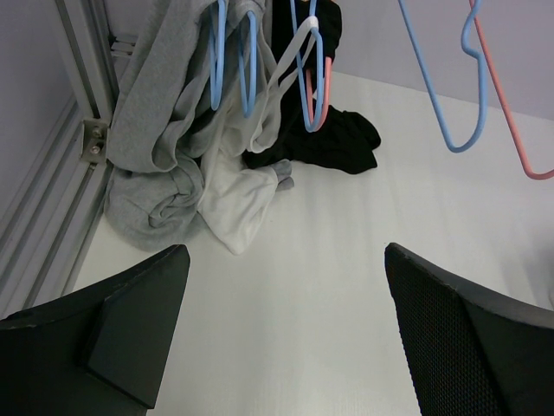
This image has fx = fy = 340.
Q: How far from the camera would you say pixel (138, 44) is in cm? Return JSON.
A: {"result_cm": 38}
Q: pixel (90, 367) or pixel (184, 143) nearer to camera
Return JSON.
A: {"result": "pixel (90, 367)"}
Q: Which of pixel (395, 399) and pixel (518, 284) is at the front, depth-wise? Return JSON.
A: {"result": "pixel (395, 399)"}
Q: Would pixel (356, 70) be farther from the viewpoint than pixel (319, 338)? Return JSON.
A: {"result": true}
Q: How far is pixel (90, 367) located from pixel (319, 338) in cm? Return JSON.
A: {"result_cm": 37}
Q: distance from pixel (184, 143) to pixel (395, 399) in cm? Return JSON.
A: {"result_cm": 40}
